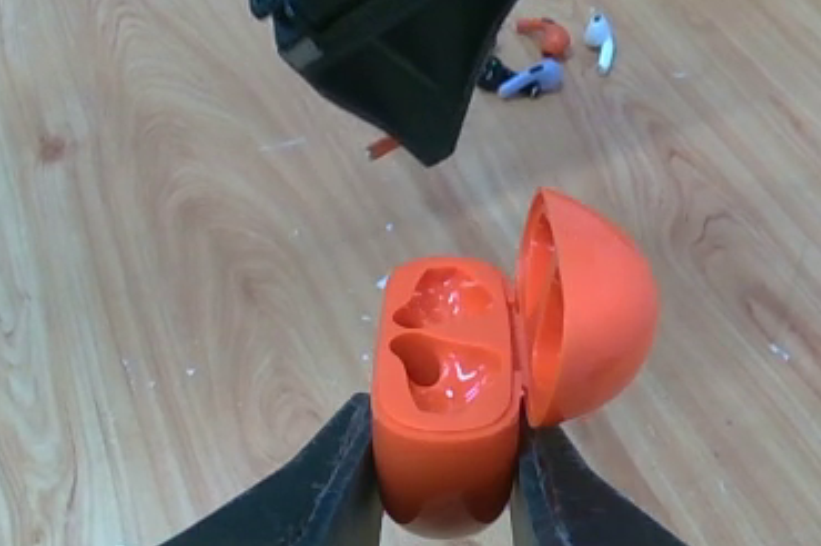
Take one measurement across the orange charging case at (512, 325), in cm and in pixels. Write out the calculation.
Actual size ≈ 4.6 cm
Endpoints: (375, 465), (611, 225)
Size in the image = √((611 - 375)² + (465 - 225)²) = 337 px
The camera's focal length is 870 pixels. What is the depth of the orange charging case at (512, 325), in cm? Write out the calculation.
Depth = focal length · actual size / size in the image = 870 · 4.6 / 337 = 11.9 cm
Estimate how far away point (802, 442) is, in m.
0.322
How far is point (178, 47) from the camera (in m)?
0.434
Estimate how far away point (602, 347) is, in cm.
10.9
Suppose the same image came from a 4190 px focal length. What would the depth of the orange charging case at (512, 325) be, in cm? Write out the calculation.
Depth = focal length · actual size / size in the image = 4190 · 4.6 / 337 = 57.2 cm
